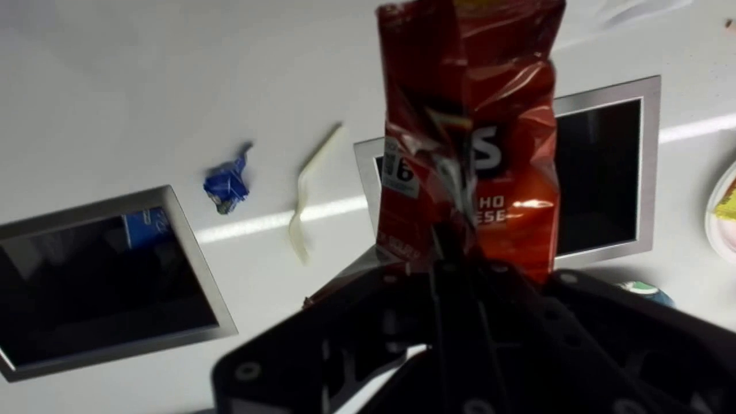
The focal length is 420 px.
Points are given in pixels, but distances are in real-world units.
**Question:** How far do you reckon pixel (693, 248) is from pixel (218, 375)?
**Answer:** I get 52.9 centimetres.

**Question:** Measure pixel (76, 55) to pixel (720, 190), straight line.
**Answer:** About 61.1 centimetres apart.

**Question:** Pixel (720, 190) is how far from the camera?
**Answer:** About 41.5 centimetres.

